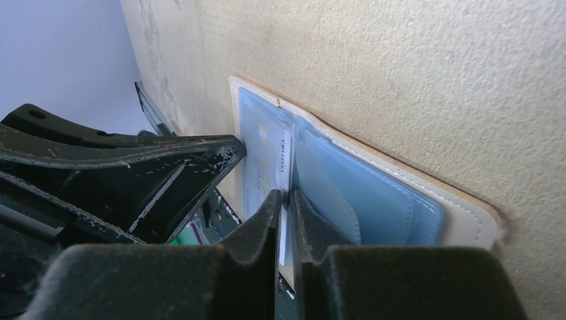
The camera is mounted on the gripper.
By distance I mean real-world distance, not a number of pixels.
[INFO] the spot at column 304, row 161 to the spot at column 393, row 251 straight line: 4.3 in.
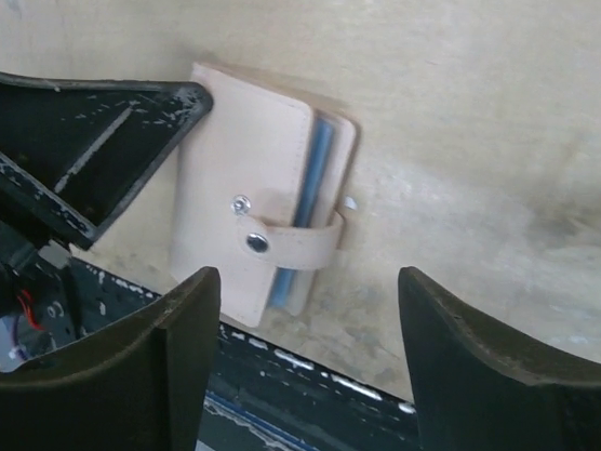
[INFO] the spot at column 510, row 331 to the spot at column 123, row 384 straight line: 2.8 in.
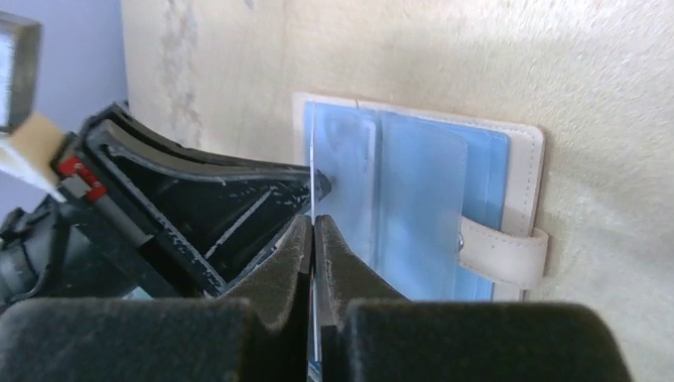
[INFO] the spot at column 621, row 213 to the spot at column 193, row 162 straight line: 7.1 in.
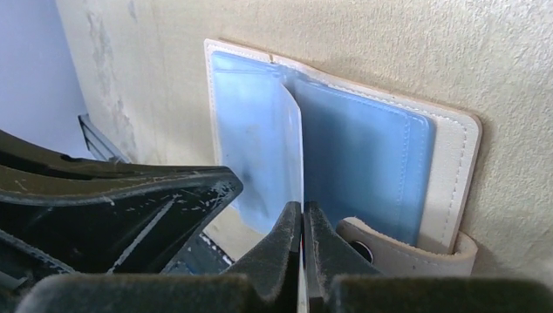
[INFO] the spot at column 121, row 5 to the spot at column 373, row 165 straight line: 11.2 in.
